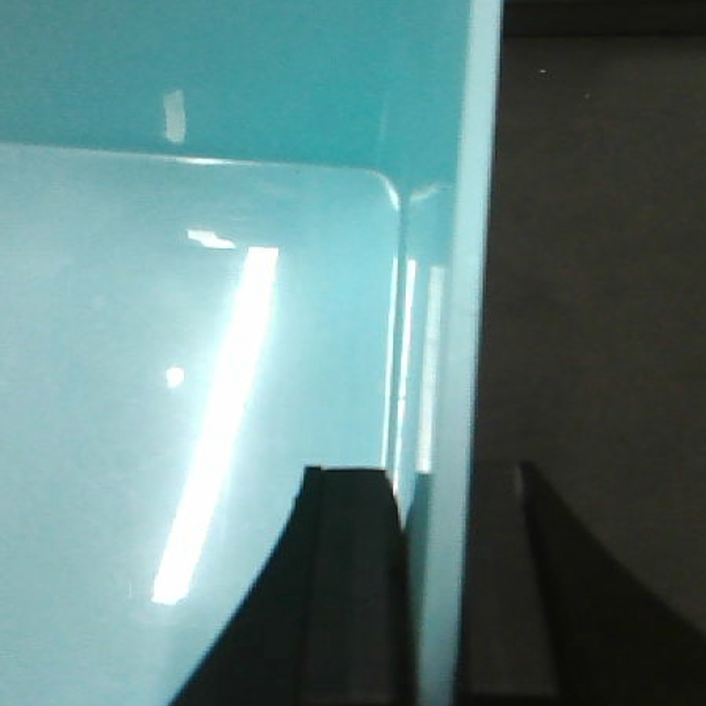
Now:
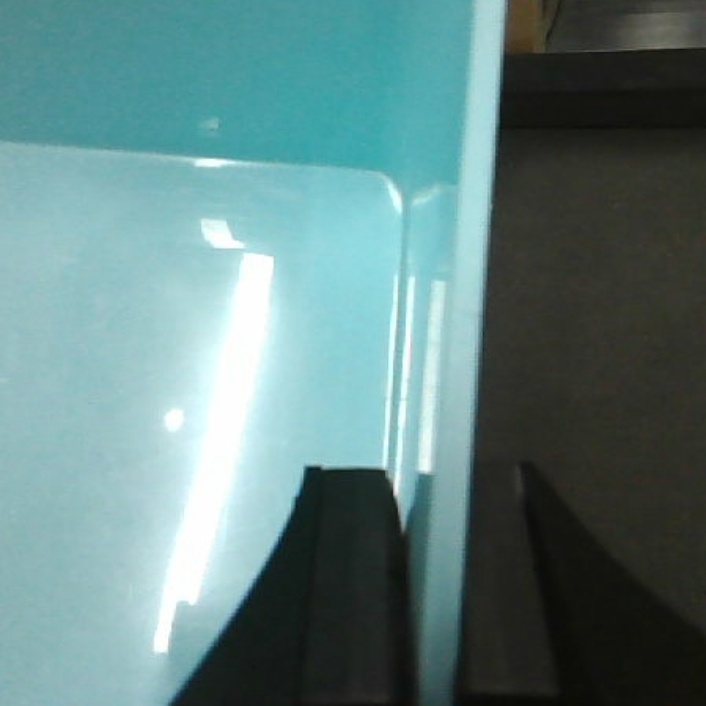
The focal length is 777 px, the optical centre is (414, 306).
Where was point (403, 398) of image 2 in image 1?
[400, 396]
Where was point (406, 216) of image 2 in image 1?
[404, 213]
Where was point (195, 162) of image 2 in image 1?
[191, 162]
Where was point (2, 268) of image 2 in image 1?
out of view
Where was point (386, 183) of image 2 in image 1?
[383, 181]
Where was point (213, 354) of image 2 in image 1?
[208, 351]
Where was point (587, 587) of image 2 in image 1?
on the gripper
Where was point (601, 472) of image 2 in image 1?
[599, 472]
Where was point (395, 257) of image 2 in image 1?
[392, 253]
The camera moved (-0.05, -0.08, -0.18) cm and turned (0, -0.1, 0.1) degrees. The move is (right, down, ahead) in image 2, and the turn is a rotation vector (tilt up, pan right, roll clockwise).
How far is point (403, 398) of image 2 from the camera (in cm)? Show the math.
In image 1: (400, 396)
Lens distortion: small
Without the rotation = (400, 396) rotated by (0, 0.1, -0.1) degrees = (402, 396)
Disparity in y = 396 − 398 = -2 px, too small to triangulate
Depth ≈ 20.0 cm
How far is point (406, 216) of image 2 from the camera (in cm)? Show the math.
In image 1: (404, 213)
Lens distortion: small
Without the rotation = (404, 213) rotated by (0, 0.1, -0.1) degrees = (405, 213)
Disparity in y = 213 − 216 = -3 px, too small to triangulate
Depth ≈ 21.5 cm
